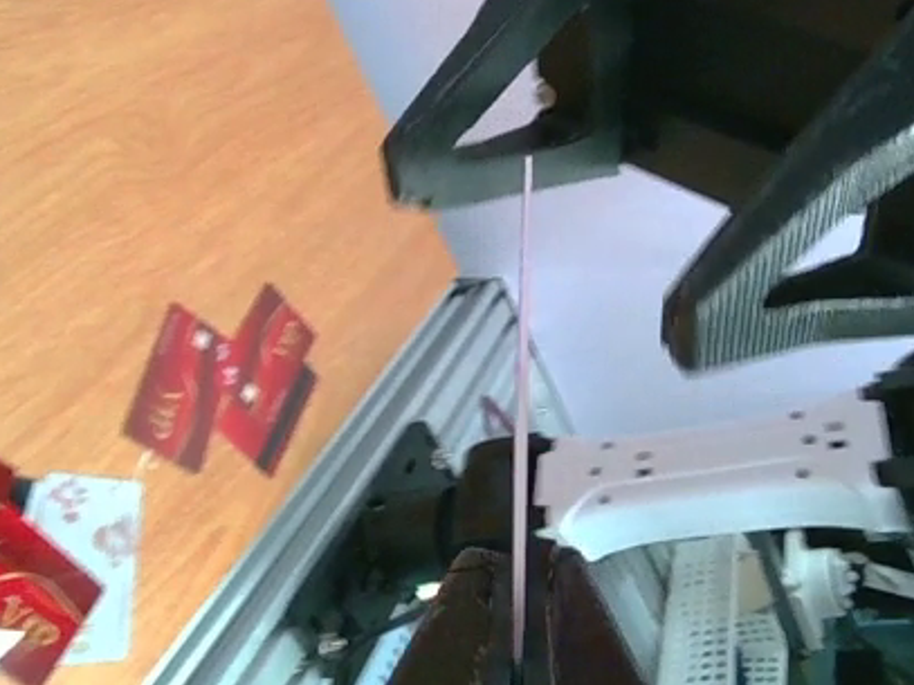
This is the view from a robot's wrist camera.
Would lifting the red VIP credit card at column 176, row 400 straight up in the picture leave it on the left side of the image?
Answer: yes
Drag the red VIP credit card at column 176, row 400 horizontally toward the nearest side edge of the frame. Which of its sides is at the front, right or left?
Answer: left
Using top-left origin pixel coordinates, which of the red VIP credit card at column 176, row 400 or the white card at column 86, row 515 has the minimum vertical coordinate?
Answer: the red VIP credit card
